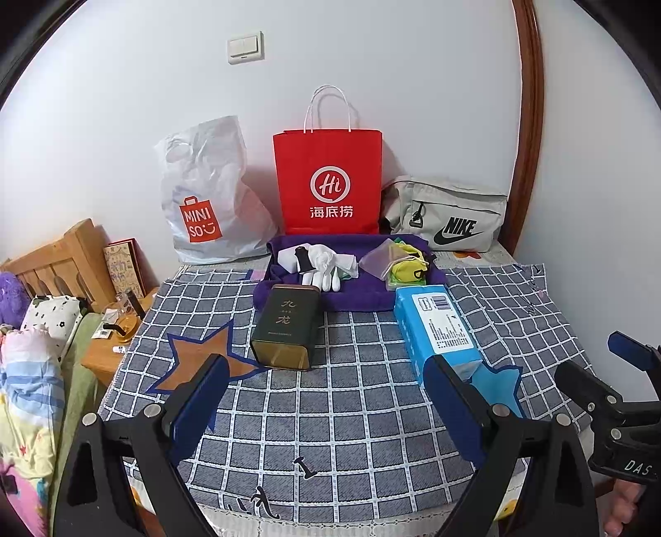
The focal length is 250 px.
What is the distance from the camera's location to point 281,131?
539mm

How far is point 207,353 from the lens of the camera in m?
0.366

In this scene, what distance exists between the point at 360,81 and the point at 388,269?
18.35 inches

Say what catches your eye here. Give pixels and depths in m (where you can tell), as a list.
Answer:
- brown star (198,359)
- blue tissue pack (440,331): 0.326 m
- purple cloth tray (355,300): 0.426 m
- white Miniso bag (207,198): 0.436 m
- grey Nike pouch (448,215): 0.541 m
- yellow-green pouch (407,264): 0.447 m

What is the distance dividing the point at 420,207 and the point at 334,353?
0.400 metres

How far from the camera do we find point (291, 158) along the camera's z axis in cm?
48.1

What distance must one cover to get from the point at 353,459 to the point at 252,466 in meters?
0.121

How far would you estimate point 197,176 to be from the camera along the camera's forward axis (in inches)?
16.16

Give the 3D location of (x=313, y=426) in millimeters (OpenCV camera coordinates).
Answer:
(-16, 174, 283)

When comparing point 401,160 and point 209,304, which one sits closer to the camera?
point 209,304

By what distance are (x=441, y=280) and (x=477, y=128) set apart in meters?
0.494

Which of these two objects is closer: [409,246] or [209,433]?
[209,433]

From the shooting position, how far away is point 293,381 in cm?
33.6

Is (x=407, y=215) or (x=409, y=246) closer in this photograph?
(x=409, y=246)

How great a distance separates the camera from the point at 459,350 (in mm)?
299

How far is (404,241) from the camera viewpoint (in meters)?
0.566

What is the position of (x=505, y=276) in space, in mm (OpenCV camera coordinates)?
(440, -26, 514)

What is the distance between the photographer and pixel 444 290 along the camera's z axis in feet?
1.290
